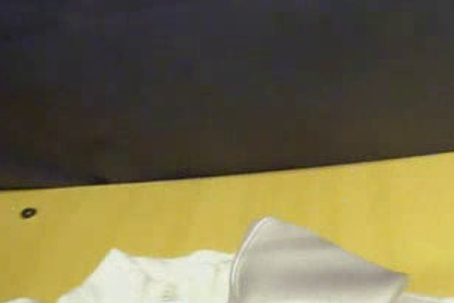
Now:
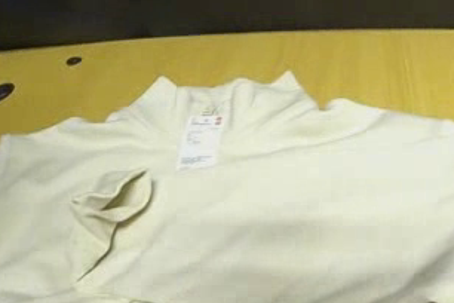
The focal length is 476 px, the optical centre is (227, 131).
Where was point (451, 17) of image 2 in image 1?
[445, 136]
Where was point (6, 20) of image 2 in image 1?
out of view
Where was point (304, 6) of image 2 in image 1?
[271, 144]
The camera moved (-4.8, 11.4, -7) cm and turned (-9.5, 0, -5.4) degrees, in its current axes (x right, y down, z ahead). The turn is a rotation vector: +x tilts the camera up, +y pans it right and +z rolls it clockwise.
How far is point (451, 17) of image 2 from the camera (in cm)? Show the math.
Match in image 1: (445, 136)
Lens distortion: too large to triangulate
Estimated depth ≈ 54.2 cm
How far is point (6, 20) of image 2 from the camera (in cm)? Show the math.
Match in image 1: out of view, so can't triangulate
Estimated depth ≈ 66.4 cm
